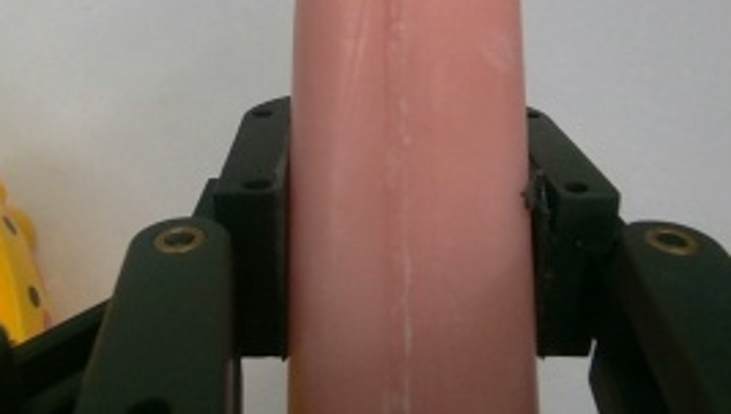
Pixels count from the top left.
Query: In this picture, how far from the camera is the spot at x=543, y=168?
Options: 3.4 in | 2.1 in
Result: 3.4 in
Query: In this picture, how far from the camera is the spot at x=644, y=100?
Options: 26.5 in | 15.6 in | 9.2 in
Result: 9.2 in
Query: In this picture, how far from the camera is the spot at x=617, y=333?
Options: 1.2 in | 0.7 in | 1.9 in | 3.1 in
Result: 3.1 in
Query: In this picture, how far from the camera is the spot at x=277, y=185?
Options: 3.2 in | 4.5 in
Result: 3.2 in
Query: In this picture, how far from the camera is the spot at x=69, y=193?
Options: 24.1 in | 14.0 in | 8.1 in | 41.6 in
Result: 8.1 in
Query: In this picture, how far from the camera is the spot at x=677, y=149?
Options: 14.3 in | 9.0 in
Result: 9.0 in
